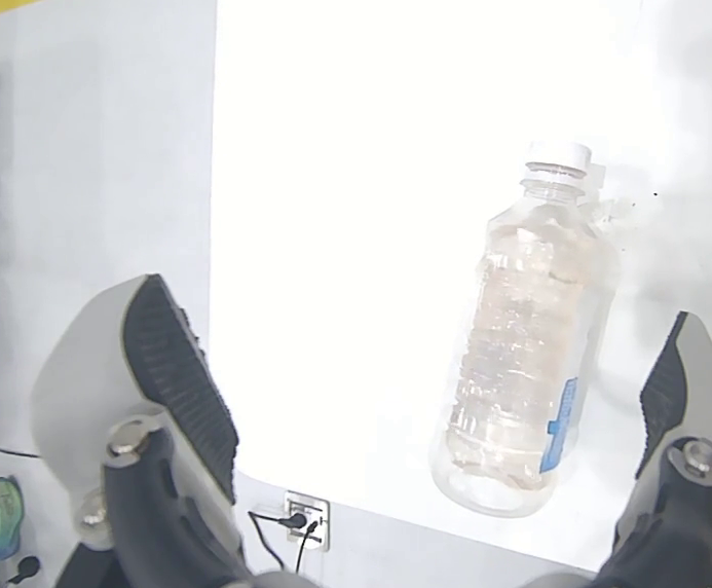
(1) What's the depth of point x=492, y=181 in this frame (m)? Tell me briefly.
Solution: The distance from the camera to point x=492, y=181 is 0.273 meters.
(2) Range to point x=322, y=269 (m)? Tell me briefly.
Solution: Point x=322, y=269 lies at roughly 0.332 meters from the camera.
(3) the depth at point x=240, y=218 (m)? Use a full sentence.
Solution: As far as I can tell, point x=240, y=218 is 0.361 meters from the camera.
(4) From where this photo was taken, how far away is point x=295, y=81 (m)? Tell me briefly.
Solution: The z-distance from the camera to point x=295, y=81 is 0.332 meters.
(5) Which is the closer of the two, point x=263, y=393 or point x=356, y=9? Use a full sentence.
Solution: Out of point x=263, y=393 and point x=356, y=9, closest to the camera is point x=356, y=9.
